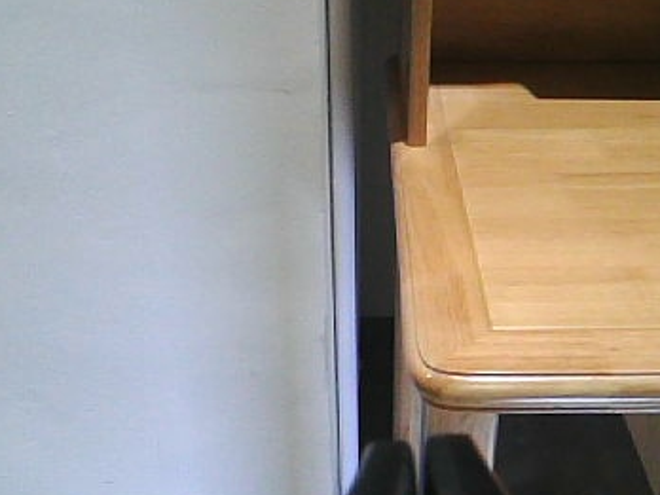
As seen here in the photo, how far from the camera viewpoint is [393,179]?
655 mm

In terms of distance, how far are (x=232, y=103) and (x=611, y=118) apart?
31.1 centimetres

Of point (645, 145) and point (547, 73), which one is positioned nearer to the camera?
point (645, 145)

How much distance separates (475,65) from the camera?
89.6cm

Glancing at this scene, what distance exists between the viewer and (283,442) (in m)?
0.858

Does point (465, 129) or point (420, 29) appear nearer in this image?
point (420, 29)

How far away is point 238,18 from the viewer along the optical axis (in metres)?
0.676

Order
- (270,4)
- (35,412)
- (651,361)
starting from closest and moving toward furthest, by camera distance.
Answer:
1. (651,361)
2. (270,4)
3. (35,412)

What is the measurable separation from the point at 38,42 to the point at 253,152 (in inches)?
6.54

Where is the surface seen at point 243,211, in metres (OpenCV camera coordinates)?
(-0.067, -0.028, 0.749)

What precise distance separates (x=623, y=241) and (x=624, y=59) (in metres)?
0.382

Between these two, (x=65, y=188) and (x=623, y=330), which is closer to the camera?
(x=623, y=330)

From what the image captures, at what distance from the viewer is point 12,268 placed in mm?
773

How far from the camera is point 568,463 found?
148.7 cm

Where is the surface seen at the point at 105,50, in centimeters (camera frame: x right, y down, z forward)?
(-15.8, -14.0, 68.9)

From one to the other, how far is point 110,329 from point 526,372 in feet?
1.437

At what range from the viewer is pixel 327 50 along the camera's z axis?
2.255 ft

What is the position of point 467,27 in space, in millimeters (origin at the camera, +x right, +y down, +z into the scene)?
(131, -210, 891)

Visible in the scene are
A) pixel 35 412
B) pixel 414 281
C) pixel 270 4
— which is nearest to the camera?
pixel 414 281

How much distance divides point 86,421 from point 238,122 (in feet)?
1.036

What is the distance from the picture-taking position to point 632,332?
0.494 metres

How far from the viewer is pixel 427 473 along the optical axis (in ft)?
0.343

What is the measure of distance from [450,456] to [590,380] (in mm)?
375
